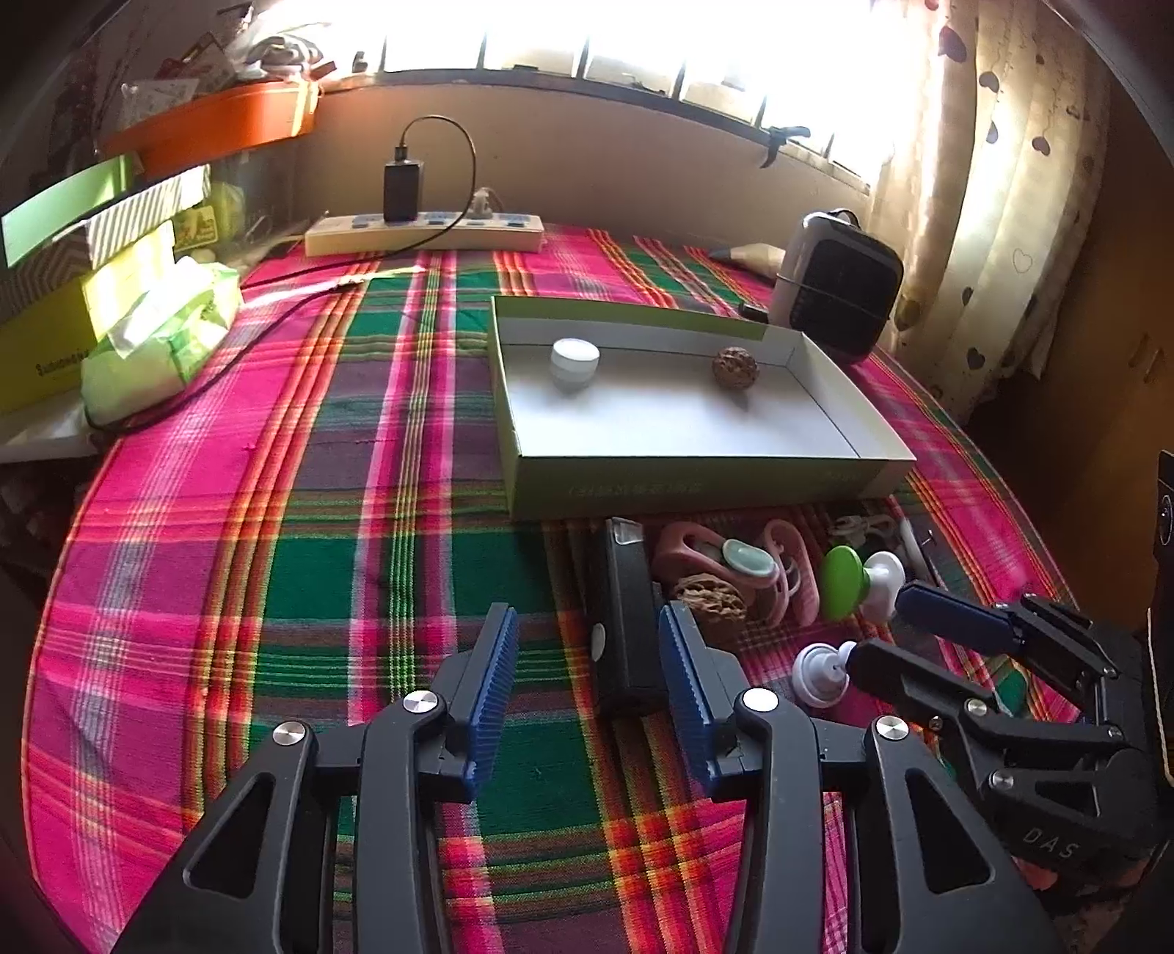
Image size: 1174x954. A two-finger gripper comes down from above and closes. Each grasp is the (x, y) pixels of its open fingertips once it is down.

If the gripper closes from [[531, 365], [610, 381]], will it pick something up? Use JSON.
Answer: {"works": true}

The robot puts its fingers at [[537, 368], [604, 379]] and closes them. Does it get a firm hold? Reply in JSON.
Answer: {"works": true}

